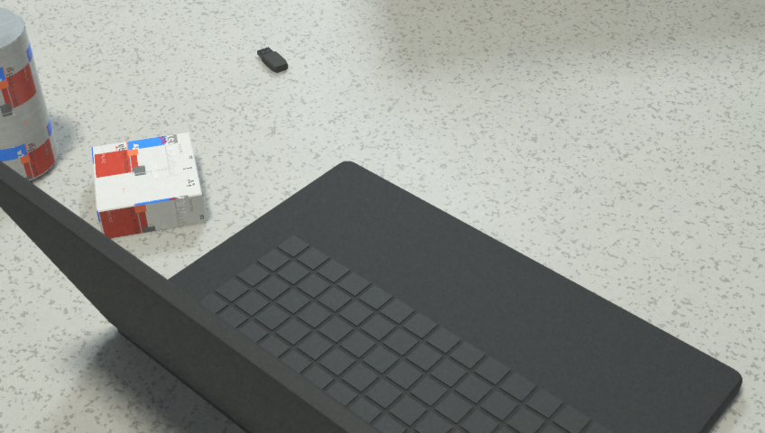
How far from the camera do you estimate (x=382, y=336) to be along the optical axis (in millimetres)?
634

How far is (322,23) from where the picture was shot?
954 mm

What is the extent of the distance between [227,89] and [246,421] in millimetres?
393

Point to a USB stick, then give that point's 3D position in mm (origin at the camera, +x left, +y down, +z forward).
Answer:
[272, 59], at (97, -138, 890)

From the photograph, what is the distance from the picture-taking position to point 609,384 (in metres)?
0.605

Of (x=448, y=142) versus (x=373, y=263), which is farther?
(x=448, y=142)

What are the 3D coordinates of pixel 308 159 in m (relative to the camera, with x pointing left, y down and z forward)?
(0.059, -0.045, 0.795)

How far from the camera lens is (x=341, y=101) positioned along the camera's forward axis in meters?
0.855

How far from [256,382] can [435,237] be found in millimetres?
325

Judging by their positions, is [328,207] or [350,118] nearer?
[328,207]

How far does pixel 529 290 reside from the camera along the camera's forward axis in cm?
66.7

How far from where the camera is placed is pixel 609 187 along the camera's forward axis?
0.767m

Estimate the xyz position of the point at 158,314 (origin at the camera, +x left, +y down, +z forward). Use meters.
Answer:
(0.098, 0.043, 0.441)

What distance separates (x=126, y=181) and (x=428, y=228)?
0.726 feet

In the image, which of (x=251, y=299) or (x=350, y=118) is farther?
(x=350, y=118)

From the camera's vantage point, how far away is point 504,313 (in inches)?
25.61

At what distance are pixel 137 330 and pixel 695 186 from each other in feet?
1.429

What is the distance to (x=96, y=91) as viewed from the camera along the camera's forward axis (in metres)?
0.868
